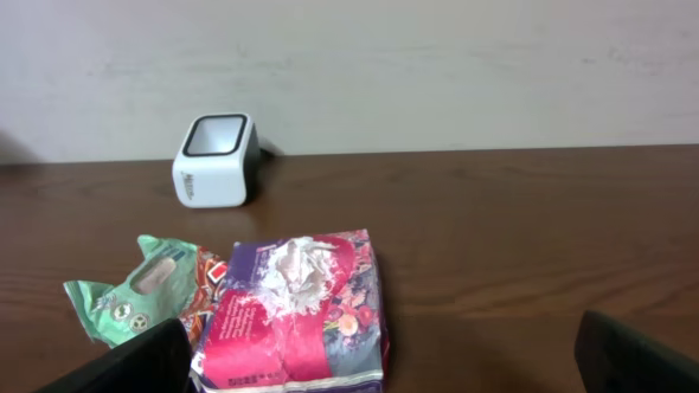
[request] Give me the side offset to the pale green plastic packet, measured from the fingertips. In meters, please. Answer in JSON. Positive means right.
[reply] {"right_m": -0.174}
